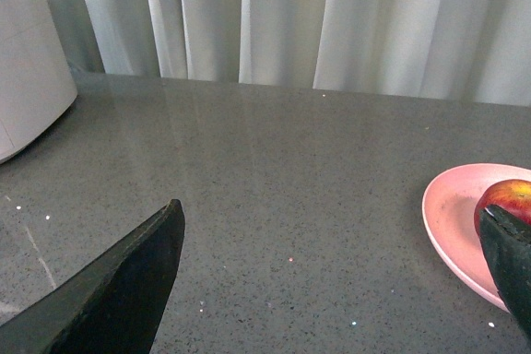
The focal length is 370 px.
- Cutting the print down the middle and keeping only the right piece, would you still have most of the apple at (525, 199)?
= yes
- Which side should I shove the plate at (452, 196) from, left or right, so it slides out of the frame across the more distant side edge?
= right
